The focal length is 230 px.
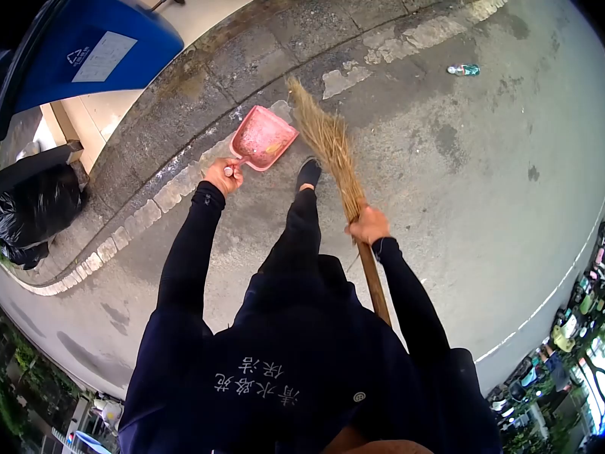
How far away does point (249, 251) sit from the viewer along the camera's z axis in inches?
53.94

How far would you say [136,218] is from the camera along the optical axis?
4.186ft

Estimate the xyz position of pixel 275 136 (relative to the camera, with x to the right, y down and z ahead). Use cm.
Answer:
(-13.2, -45.2, 108.7)

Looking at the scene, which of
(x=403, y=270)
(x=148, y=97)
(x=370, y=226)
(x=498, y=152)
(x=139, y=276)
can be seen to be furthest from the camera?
(x=139, y=276)

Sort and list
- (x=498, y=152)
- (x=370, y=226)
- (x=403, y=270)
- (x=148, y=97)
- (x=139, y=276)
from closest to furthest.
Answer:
(x=403, y=270), (x=370, y=226), (x=148, y=97), (x=498, y=152), (x=139, y=276)

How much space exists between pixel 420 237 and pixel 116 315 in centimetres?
303.5

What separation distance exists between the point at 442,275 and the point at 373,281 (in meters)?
1.558

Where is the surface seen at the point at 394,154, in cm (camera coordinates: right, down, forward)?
(49.2, -39.1, 113.8)

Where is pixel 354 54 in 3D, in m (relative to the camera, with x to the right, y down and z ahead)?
(0.259, -0.887, 0.922)

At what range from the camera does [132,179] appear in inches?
44.46

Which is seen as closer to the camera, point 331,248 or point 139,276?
point 331,248

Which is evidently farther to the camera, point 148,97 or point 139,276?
point 139,276

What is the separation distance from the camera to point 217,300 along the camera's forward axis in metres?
1.580

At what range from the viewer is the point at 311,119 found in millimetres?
924

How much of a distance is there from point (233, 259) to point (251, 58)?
115.7 cm

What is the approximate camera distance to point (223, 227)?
1.315 m

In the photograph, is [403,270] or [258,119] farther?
[258,119]

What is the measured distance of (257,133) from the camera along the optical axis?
1.087 m

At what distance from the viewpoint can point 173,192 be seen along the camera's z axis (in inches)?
48.65

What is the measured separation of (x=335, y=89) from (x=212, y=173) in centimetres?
86.8

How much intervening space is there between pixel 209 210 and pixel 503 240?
2.389m

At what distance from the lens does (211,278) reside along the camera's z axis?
1488 millimetres

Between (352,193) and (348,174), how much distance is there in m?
0.101
